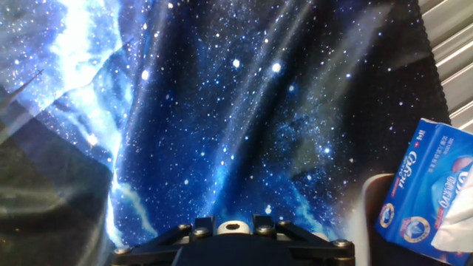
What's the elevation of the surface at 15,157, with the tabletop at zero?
0.0 cm

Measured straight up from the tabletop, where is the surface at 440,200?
6.3 cm

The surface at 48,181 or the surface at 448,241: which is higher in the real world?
the surface at 448,241

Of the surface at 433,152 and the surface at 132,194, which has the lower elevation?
the surface at 132,194

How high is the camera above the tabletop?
36.7 cm

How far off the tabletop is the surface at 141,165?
1.5 cm

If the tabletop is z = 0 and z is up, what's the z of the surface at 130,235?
2.6 cm

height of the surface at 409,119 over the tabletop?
2.0 cm

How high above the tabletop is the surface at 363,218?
2.3 cm

